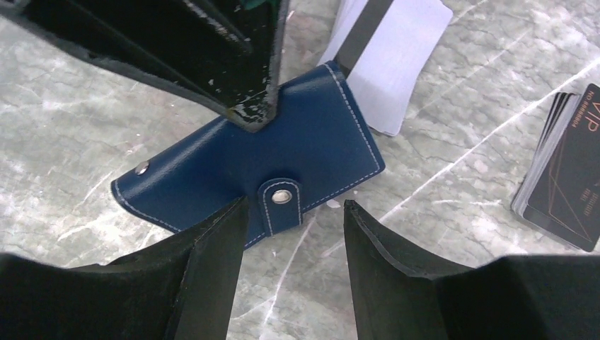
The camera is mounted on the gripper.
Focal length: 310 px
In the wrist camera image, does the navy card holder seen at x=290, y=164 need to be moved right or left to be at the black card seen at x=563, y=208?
right
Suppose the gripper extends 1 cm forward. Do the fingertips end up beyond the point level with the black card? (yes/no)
no
